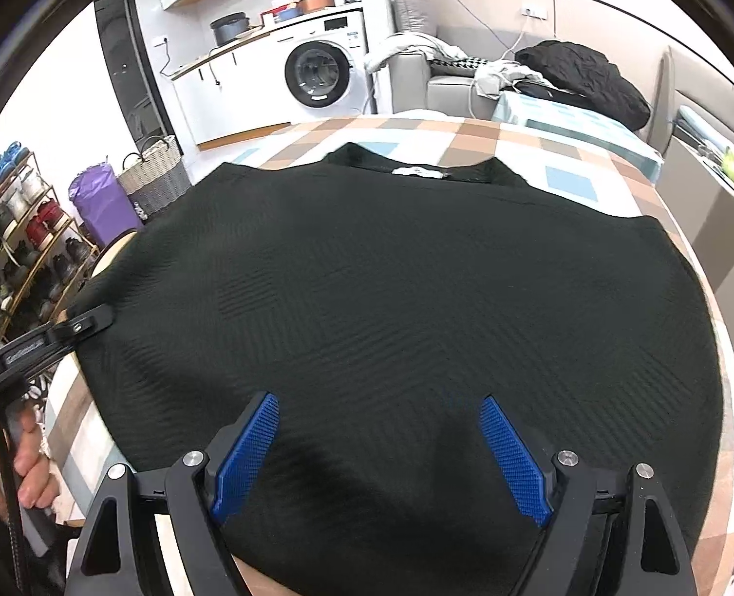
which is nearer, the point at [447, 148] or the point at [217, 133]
the point at [447, 148]
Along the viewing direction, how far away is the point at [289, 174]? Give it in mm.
294 mm
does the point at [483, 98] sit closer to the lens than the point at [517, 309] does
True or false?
false
